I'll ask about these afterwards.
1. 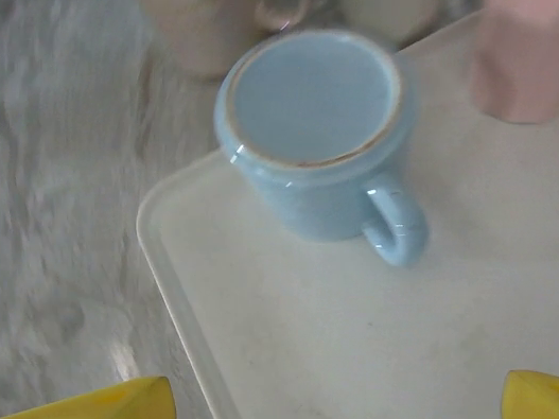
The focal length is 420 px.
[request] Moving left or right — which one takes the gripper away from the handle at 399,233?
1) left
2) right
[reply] 1) left
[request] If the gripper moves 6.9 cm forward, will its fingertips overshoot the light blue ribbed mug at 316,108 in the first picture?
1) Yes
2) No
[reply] 2) No
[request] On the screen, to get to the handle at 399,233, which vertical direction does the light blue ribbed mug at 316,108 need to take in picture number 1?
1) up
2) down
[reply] 2) down
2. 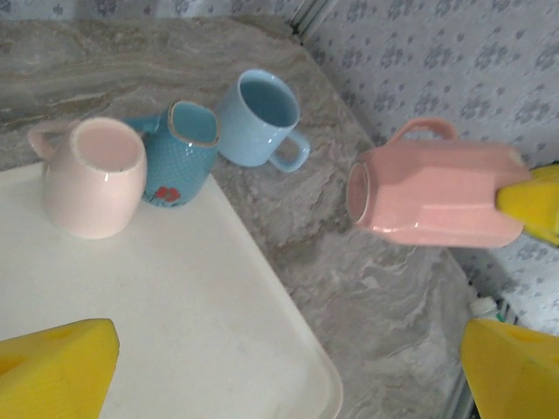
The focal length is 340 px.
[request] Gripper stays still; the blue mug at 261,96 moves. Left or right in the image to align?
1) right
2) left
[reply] 1) right
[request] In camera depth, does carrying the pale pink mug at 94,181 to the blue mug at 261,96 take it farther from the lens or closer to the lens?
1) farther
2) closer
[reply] 1) farther
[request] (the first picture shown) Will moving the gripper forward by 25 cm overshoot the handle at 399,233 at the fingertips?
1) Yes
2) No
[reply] 1) Yes
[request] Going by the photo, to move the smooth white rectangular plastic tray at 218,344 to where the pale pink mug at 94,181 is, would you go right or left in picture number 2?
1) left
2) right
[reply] 1) left
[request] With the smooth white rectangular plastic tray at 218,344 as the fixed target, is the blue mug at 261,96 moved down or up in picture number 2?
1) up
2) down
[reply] 2) down
